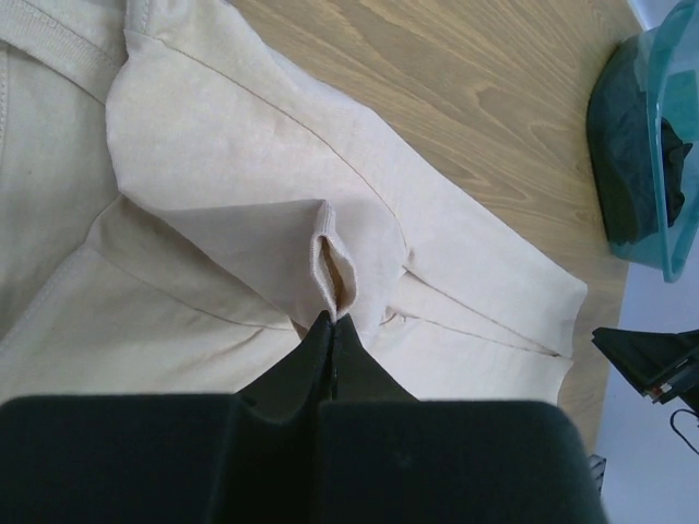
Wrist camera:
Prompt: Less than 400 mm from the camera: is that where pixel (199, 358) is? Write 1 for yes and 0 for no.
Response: 1

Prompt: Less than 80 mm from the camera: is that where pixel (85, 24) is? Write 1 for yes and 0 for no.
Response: 0

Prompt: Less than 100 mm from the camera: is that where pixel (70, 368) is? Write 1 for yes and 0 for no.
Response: 0

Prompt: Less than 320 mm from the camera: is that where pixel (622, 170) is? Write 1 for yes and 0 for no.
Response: 0

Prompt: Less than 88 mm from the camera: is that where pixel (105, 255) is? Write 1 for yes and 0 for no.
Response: 0

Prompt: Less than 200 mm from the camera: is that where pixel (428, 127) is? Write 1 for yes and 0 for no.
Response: 0

